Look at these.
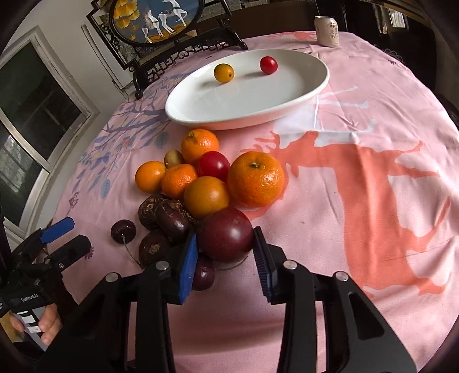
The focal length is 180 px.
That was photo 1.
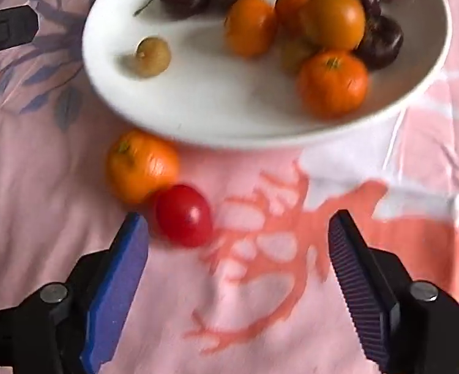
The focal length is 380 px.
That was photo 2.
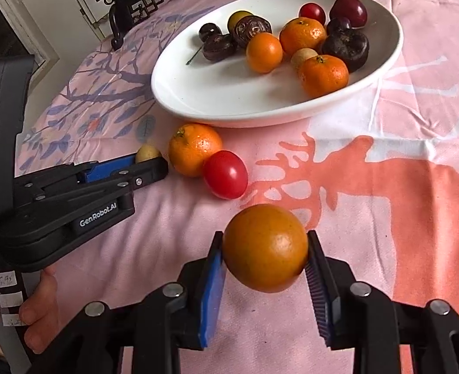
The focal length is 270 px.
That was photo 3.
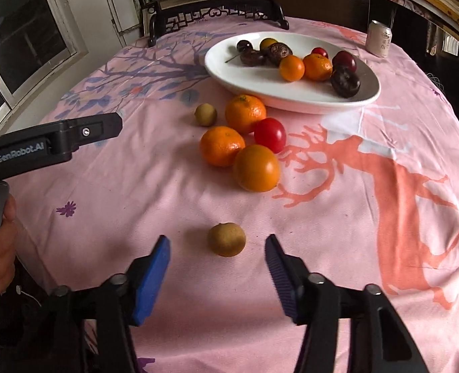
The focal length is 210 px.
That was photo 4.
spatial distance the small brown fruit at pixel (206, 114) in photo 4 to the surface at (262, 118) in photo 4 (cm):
5.9
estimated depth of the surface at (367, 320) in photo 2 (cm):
8.3
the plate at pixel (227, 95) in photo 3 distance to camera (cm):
24.1
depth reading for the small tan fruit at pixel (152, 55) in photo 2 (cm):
22.8
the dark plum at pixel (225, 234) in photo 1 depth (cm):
10.6
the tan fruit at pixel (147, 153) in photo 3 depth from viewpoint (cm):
21.5
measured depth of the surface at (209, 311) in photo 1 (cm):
10.9
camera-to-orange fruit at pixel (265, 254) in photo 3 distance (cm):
10.0
